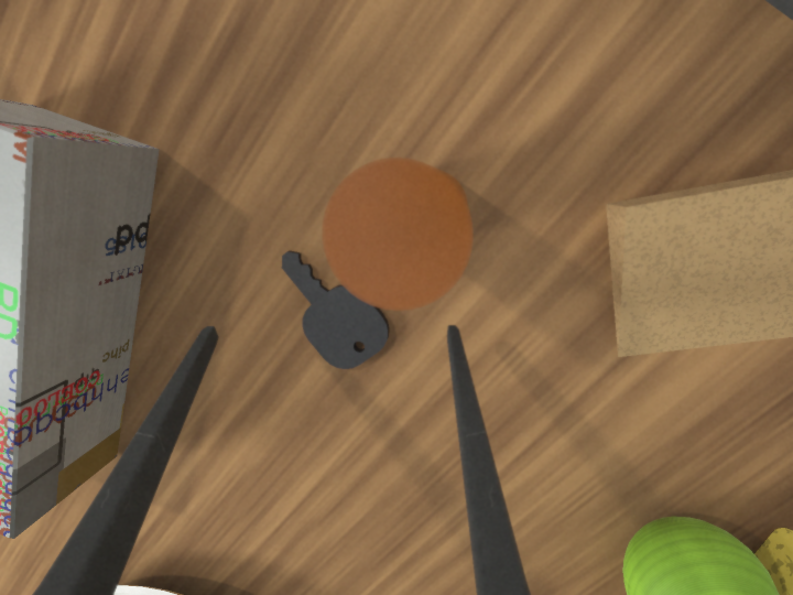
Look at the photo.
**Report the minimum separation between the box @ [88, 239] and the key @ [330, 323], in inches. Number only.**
1.9

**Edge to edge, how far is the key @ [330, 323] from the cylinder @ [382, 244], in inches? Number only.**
0.9

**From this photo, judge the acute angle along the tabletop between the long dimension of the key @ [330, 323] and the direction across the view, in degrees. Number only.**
52

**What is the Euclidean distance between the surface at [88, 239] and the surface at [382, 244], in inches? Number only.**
4.2

